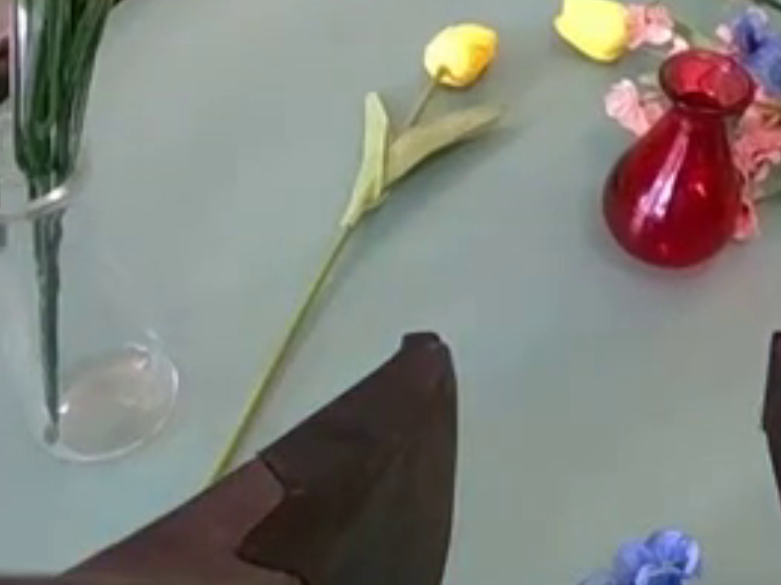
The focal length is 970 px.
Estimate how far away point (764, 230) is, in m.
0.505
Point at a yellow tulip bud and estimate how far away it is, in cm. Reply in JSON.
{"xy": [458, 51], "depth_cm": 54.4}
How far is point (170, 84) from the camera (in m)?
0.530
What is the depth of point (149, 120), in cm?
51.1
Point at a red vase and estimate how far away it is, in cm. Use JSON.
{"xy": [672, 194], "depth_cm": 45.3}
